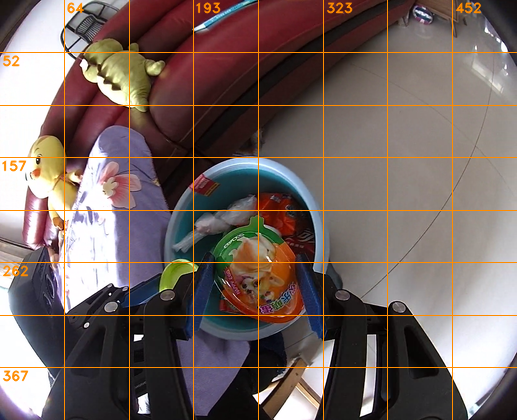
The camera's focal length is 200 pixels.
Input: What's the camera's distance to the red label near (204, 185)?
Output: 11 in
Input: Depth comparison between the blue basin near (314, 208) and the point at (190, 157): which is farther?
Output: the point at (190, 157)
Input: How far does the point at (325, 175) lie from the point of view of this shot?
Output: 25 in
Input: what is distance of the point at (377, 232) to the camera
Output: 20 in
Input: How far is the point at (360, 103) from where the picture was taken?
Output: 24 in
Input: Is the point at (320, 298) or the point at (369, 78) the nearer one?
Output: the point at (320, 298)
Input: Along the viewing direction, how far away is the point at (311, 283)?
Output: 3 in
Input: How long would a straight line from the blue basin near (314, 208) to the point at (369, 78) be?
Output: 33 in
